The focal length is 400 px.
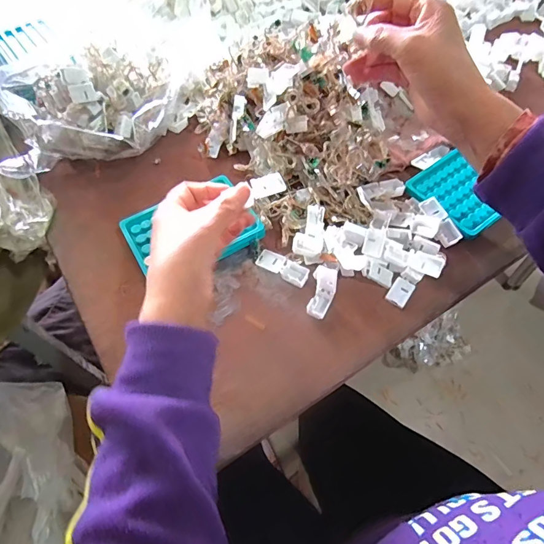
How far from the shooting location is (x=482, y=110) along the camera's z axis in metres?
0.299

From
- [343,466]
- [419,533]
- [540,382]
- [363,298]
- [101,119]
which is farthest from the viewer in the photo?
[540,382]

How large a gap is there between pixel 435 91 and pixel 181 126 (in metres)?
0.347

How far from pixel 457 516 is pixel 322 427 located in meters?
0.319

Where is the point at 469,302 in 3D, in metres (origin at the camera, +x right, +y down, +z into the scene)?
(0.522, 0.080, 1.060)

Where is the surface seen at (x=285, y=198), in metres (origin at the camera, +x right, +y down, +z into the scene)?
(0.015, -0.081, 0.440)

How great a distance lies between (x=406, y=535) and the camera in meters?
0.292

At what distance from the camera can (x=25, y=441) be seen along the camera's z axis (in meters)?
0.464

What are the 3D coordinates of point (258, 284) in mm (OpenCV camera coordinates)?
(-14, 13, 411)

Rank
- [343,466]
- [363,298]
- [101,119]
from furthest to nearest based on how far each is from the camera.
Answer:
[343,466] → [101,119] → [363,298]

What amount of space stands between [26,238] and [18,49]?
13.55 inches

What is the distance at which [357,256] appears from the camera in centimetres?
40.2

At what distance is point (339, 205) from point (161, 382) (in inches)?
10.54

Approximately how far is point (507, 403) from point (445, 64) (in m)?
1.031

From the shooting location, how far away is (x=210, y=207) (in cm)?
32.6

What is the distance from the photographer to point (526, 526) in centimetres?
24.8

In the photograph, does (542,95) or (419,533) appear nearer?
(419,533)

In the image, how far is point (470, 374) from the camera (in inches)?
43.12

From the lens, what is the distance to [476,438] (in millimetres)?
1018

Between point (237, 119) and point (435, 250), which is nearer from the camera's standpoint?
point (435, 250)

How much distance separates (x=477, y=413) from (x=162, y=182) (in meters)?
1.003

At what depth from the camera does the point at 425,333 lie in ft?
3.476
